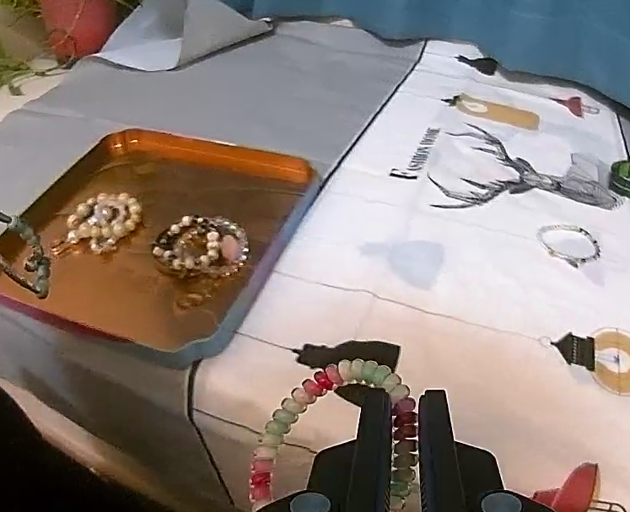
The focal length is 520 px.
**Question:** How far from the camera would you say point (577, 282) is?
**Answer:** Roughly 38.5 cm

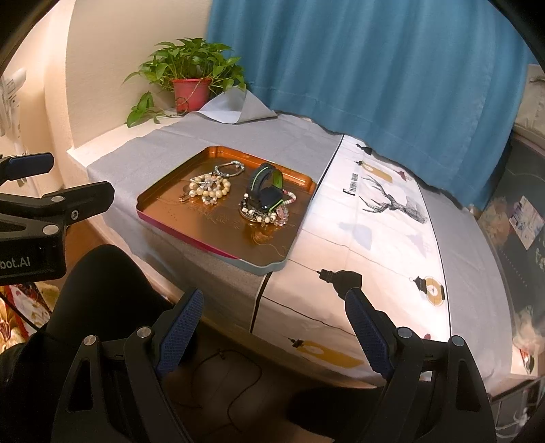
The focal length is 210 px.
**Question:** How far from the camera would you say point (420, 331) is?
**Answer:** Roughly 22.1 cm

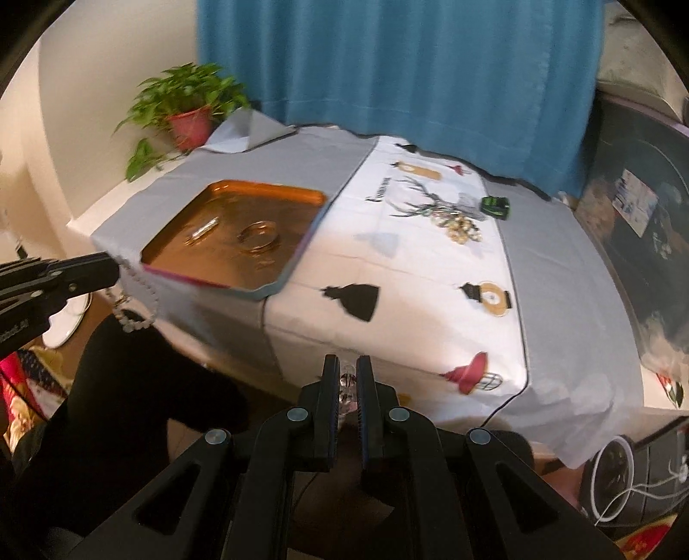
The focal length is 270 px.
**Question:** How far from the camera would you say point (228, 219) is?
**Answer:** Roughly 40.2 cm

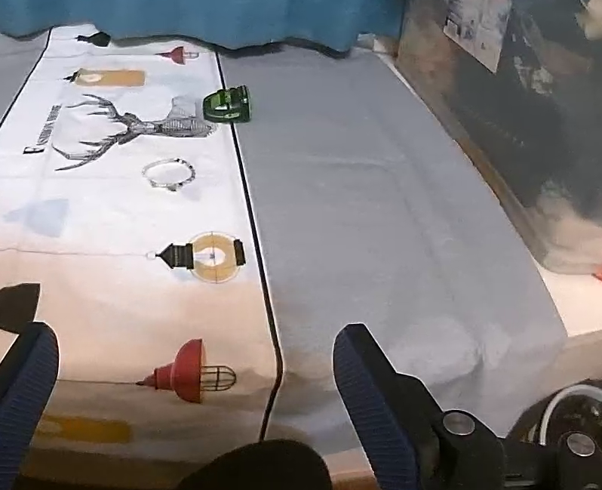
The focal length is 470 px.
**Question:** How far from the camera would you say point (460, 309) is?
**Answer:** Roughly 43.9 cm

